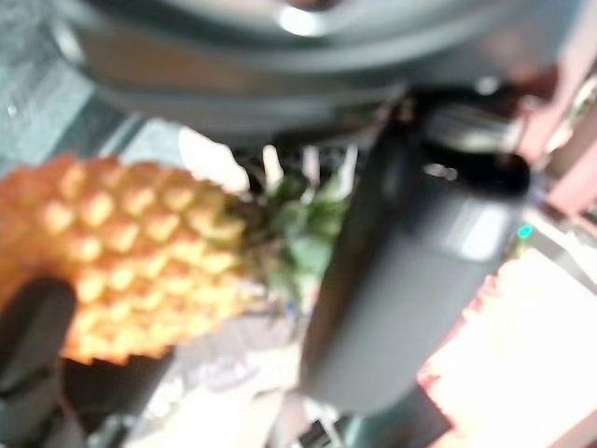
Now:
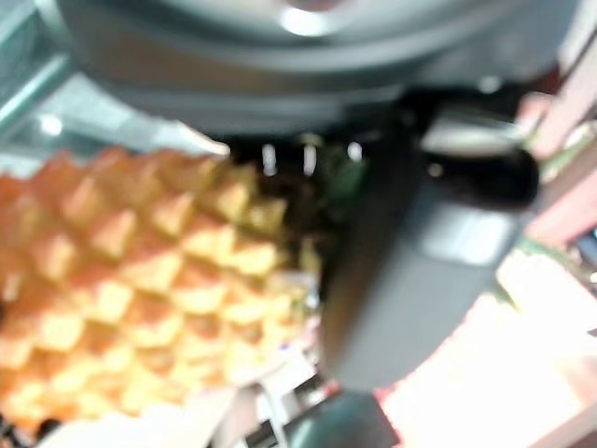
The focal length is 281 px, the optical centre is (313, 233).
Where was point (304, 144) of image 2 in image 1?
[295, 210]
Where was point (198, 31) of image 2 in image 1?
on the gripper
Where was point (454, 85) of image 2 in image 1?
on the gripper
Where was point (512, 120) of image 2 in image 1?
on the gripper
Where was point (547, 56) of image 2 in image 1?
on the gripper
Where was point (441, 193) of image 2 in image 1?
on the gripper
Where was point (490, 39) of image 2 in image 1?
on the gripper
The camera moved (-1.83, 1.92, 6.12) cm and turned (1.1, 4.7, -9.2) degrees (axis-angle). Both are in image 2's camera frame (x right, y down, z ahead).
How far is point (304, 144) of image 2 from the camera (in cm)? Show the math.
In image 1: (295, 210)
Lens distortion: small
Corrected for the turn = (295, 210) rotated by (-1.1, -4.7, 9.2) degrees = (275, 211)
Disparity in y = 211 - 144 = 67 px
Pixels from centre = 211 - 233 = -22 px
Depth = (focal length · move down - pixels from centre · move ahead) / disparity = (281 · 1.92 - (-22) · 6.12) / 67 = (539.52 - (-134.64)) / 67 = 674.16 / 67 = 10.1 cm
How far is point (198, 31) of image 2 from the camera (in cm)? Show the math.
In image 1: it moves with the camera, so can't triangulate
Depth by eye ≈ 4.0 cm
